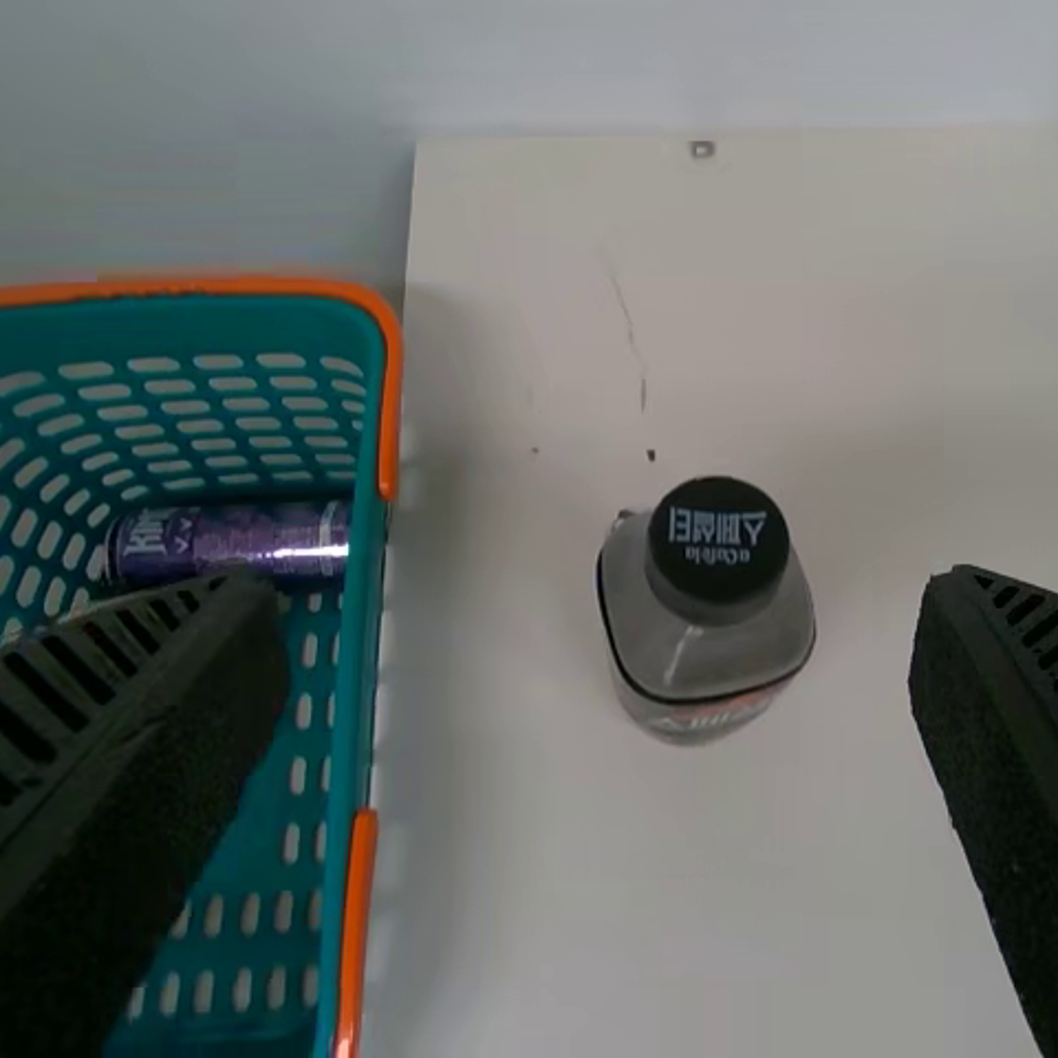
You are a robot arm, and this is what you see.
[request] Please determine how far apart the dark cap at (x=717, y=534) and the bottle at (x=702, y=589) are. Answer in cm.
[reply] 1.6 cm.
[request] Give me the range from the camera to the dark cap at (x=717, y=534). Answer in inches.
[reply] 9.2 in.
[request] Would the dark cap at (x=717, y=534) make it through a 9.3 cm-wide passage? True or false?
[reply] True.
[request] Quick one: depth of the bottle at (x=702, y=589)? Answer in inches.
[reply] 8.9 in.
